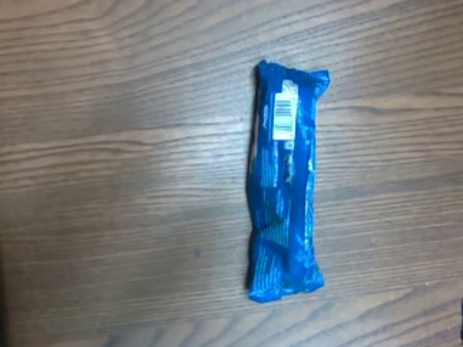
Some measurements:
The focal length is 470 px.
| the white barcode label left/right of gripper | right |
| lateral correction for the blue bar wrapper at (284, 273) | right |
